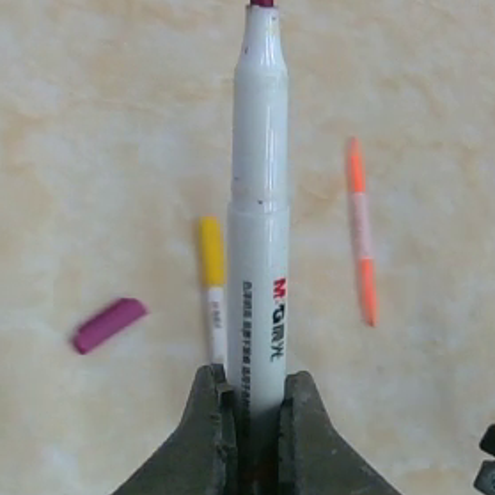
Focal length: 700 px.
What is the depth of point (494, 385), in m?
0.504
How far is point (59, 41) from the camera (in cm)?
39.8
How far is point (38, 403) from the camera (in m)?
0.339
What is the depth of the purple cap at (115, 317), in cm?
36.8
